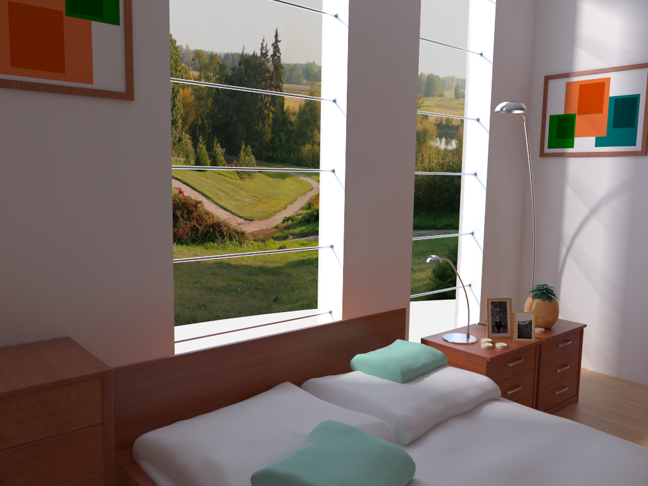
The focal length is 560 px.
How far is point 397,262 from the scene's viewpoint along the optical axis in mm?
3010

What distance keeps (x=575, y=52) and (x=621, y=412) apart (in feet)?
6.99

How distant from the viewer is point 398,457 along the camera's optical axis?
5.27 ft

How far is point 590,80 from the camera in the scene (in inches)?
134

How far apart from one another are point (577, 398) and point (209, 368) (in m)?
2.07

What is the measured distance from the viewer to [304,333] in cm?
231

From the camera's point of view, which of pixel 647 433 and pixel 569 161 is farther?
pixel 569 161

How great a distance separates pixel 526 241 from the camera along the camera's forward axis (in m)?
3.80

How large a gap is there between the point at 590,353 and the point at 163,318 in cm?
269

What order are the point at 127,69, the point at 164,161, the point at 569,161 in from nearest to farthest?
the point at 127,69
the point at 164,161
the point at 569,161

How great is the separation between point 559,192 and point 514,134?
0.47m

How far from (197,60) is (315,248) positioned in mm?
2369

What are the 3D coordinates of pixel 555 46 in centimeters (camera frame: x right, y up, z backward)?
(147, 125, -356)

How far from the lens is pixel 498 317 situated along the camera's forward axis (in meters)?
2.69

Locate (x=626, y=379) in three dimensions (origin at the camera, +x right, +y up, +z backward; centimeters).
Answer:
(181, -82, -337)

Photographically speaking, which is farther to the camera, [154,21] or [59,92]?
[154,21]

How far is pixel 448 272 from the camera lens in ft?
18.4

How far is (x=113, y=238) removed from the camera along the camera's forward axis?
2005mm

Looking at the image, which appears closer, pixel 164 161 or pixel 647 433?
pixel 164 161

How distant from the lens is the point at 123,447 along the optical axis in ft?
6.04

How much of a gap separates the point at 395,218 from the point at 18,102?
1830 mm

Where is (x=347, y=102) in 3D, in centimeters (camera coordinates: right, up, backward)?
(11, 67, -266)

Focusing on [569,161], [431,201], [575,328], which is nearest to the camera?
[575,328]
